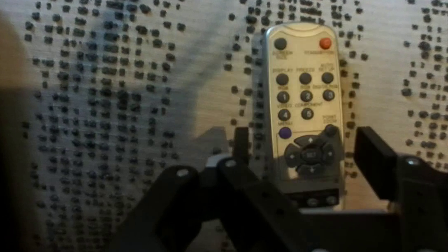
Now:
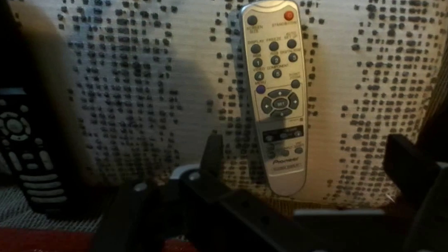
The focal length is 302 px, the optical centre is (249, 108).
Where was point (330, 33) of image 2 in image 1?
[375, 72]
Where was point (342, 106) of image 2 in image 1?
hidden
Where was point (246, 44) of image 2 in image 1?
[270, 73]
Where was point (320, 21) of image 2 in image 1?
[363, 57]
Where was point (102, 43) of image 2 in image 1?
[79, 62]
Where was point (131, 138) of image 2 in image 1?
[102, 196]
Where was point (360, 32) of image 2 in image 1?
[411, 73]
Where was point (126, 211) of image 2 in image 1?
on the gripper
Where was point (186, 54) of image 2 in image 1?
[191, 85]
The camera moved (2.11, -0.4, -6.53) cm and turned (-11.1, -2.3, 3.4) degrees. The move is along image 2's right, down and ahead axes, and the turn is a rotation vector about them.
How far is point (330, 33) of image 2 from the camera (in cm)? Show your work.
In image 1: (375, 72)
Lens distortion: small
Corrected for the turn = (375, 72) rotated by (11.1, 2.3, -3.4) degrees = (391, 1)
Shift in x = 391 - 330 = 61 px
Pixels from centre = 391 - 249 = 142 px
Depth = (focal length * move right - pixels from centre * move ahead) / shift = (302 * 2.11 - 142 * (-6.53)) / 61 = (637.22 - (-927.26)) / 61 = 1564.48 / 61 = 25.6 cm
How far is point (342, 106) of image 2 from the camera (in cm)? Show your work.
In image 1: hidden, so can't triangulate
Estimated depth ~ 27.1 cm
